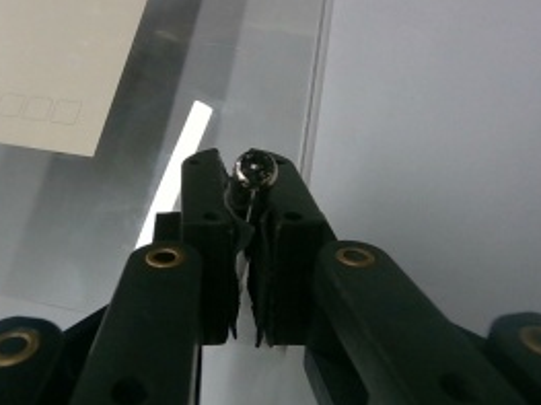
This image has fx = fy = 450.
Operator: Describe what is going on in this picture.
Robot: A dark gripper with brass-coloured rings at its joints points away from the camera, with a small item with a shiny round head between its tips. Beyond it are pale, partly reflective surfaces with a bright streak of light, and a piece of paper lies off to one side.
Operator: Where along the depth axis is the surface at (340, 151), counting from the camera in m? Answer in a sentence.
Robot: The camera is separated from the surface at (340, 151) by 0.138 metres.
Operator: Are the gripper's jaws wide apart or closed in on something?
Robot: They are closed in on a small shiny object.
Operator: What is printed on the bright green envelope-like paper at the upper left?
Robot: It's beige, not green, with a row of small printed boxes.
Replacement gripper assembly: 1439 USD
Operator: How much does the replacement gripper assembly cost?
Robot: The replacement gripper assembly costs 1439 USD.
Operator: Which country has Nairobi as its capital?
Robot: Kenya
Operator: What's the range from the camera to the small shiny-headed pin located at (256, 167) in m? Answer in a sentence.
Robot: The estimated depth of the small shiny-headed pin located at (256, 167) from the camera is 0.093 metres.
